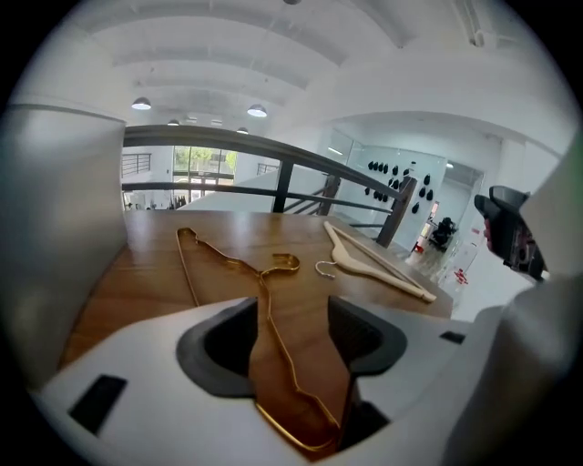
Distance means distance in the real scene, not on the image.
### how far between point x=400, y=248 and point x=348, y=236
Approximately 3.58 meters.

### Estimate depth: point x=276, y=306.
I'd estimate 0.18 meters.

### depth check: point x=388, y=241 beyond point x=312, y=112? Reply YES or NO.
NO

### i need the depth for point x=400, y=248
About 2.95 meters.

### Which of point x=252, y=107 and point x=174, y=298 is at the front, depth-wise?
point x=174, y=298

